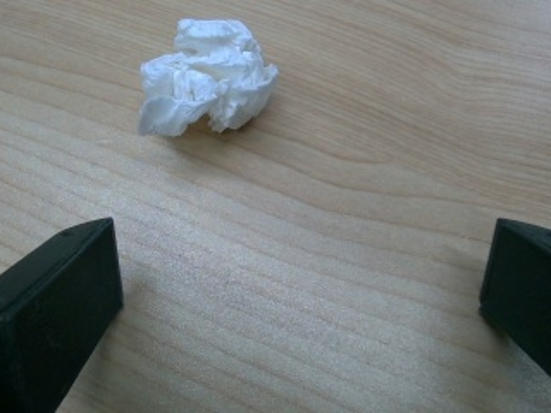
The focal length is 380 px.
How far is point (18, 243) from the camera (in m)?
0.105
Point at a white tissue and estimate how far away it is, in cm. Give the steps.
Position in the image: (212, 80)
Edge pixels: (143, 76), (274, 81)
Size in the image = √((274 - 143)² + (81 - 76)²) = 131 px
Actual size ≈ 3.6 cm
Distance = focal length × actual size / size in the image = 380 × 3.6 / 131 = 10.4 cm
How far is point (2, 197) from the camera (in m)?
0.112
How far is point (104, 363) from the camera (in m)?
0.091
